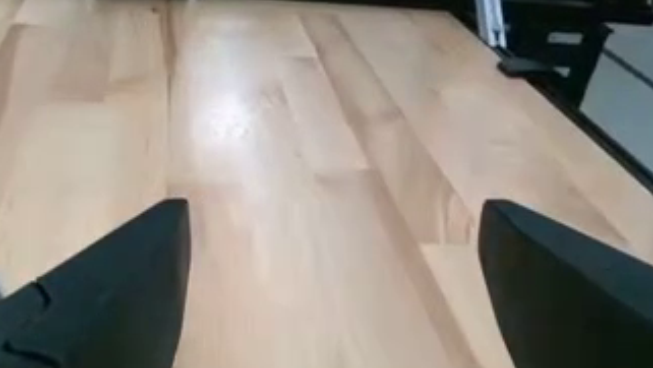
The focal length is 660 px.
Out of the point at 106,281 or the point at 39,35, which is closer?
the point at 106,281

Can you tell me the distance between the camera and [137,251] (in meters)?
0.08

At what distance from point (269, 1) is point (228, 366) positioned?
1.691 feet

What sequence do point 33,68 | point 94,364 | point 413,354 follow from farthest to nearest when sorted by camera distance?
1. point 33,68
2. point 413,354
3. point 94,364

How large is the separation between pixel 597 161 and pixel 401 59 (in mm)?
203

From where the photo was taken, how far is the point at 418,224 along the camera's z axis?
0.40 meters

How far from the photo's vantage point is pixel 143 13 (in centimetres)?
63.5

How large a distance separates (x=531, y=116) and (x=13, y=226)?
16.03 inches

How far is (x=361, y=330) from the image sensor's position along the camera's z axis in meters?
0.32

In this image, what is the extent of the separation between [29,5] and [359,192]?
404 millimetres

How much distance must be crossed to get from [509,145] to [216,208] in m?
0.24

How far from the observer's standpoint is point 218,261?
34.3 cm

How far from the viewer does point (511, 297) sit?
0.322 ft

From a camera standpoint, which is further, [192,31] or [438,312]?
[192,31]

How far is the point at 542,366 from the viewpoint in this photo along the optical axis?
0.09 m

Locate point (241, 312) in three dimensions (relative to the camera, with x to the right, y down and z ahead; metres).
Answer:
(-0.041, 0.060, 0.316)

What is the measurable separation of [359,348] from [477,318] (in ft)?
0.22

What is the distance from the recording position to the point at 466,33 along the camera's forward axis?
0.72 m

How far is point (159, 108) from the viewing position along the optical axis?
47.2 cm

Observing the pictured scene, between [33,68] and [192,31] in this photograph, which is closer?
[33,68]

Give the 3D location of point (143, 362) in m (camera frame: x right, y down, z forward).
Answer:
(-0.023, 0.022, 0.083)

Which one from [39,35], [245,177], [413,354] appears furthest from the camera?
[39,35]

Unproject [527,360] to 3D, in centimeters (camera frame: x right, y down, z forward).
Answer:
(2.7, 2.4, 9.5)
